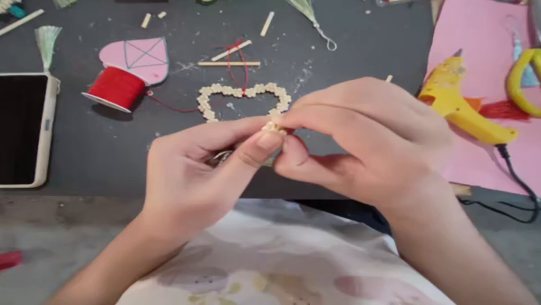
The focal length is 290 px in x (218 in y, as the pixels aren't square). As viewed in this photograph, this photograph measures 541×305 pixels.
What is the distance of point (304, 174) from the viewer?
0.159m

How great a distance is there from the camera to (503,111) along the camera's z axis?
1.157 ft

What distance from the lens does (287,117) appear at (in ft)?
0.484

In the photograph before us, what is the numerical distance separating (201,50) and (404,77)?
241mm

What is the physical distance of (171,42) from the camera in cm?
32.7

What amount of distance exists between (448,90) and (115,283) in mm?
390

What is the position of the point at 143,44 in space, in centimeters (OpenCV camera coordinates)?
(-14.9, -16.7, 32.3)

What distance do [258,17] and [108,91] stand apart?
0.209 metres

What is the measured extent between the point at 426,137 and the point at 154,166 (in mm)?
137

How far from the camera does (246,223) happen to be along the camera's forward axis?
31.0cm

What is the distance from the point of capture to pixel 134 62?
1.041 feet

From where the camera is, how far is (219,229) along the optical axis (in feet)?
0.911

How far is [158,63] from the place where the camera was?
12.55 inches

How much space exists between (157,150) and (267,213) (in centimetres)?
24.2

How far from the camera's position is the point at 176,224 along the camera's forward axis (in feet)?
0.532

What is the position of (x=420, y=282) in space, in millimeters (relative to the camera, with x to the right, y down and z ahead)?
(101, 118, 206)

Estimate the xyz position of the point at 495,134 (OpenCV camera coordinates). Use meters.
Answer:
(0.237, -0.025, 0.330)
